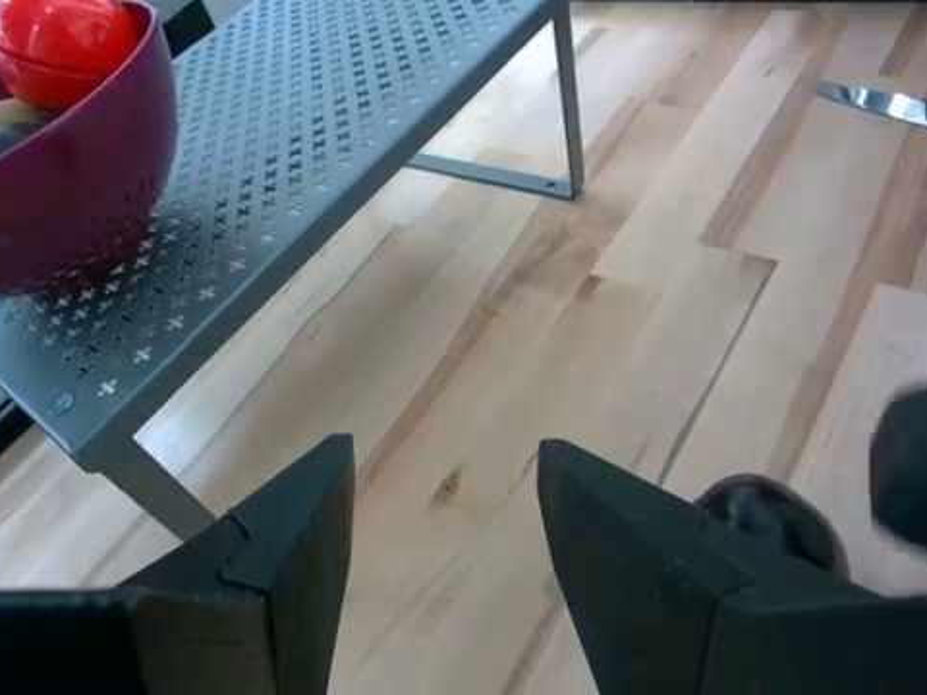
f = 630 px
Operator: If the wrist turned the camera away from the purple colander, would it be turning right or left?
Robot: Right
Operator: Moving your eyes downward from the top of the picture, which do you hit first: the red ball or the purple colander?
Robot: The red ball
